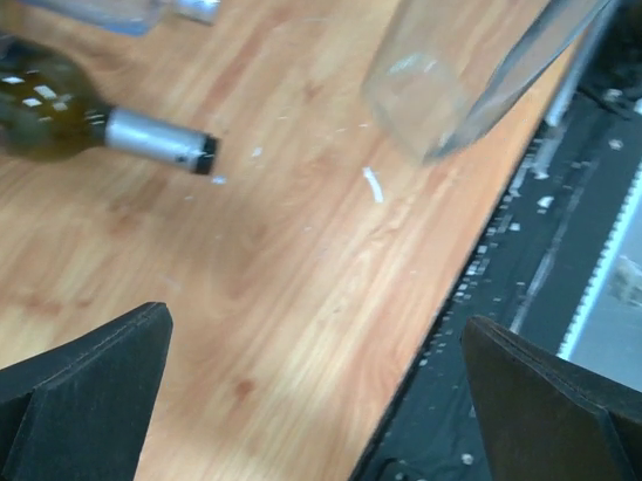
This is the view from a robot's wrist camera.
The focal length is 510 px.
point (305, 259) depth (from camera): 0.434 metres
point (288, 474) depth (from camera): 0.406 metres
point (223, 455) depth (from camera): 0.396 metres
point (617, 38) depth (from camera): 0.535 metres
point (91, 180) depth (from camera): 0.400 metres
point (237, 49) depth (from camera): 0.444 metres
